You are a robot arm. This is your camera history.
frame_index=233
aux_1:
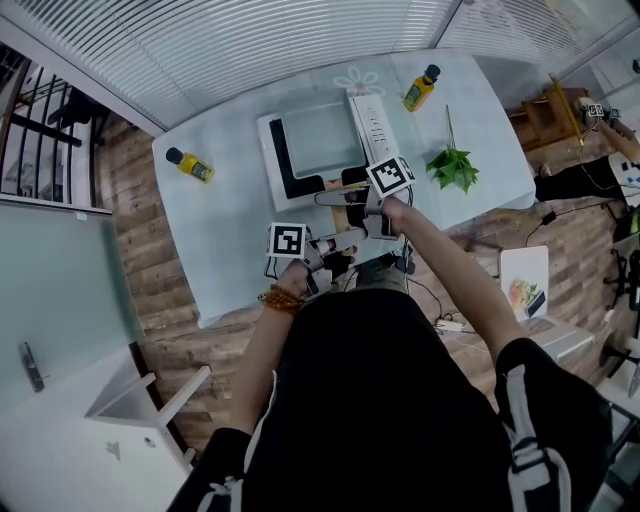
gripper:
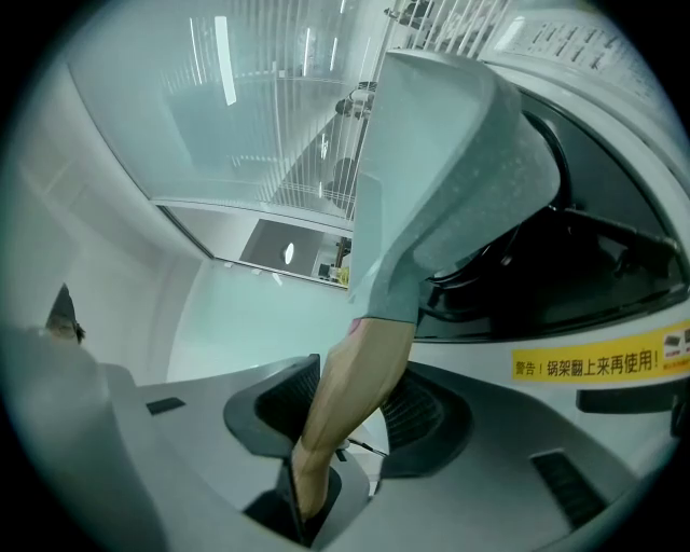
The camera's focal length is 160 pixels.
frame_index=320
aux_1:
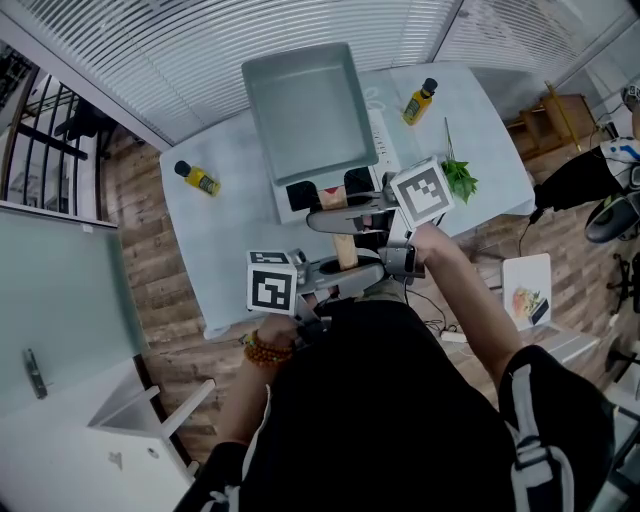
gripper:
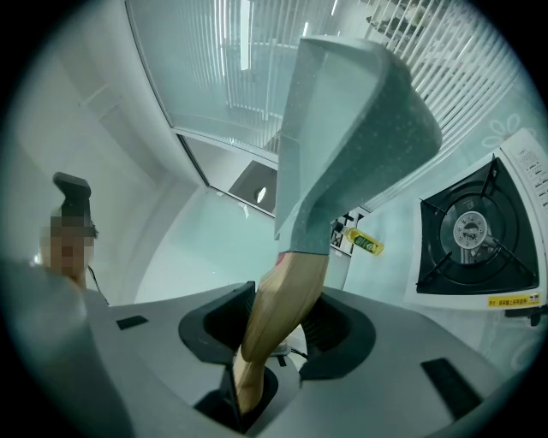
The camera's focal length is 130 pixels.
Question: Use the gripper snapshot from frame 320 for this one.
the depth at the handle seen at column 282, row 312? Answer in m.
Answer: 0.072 m

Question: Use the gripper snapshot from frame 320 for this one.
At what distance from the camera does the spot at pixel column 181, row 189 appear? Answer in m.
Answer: 1.798 m

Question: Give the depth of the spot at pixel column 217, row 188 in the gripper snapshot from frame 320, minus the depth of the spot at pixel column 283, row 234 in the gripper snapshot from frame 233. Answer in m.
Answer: -0.262 m

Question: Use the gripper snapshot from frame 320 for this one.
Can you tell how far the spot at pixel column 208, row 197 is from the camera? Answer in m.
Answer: 1.649 m

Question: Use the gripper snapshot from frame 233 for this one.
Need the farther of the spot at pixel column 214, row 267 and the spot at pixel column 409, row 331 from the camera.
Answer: The spot at pixel column 214, row 267

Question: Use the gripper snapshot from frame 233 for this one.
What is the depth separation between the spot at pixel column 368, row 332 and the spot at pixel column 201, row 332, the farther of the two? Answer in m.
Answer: 1.222 m

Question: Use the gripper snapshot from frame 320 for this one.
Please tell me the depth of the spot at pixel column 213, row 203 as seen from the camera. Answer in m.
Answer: 1.634 m

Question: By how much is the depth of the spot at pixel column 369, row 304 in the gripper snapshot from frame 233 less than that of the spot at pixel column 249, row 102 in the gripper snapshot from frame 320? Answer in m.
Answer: 0.386 m

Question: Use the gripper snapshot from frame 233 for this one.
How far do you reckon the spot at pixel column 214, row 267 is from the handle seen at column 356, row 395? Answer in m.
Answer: 2.027 m

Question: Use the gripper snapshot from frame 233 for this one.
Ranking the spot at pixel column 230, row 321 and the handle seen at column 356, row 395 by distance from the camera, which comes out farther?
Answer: The spot at pixel column 230, row 321

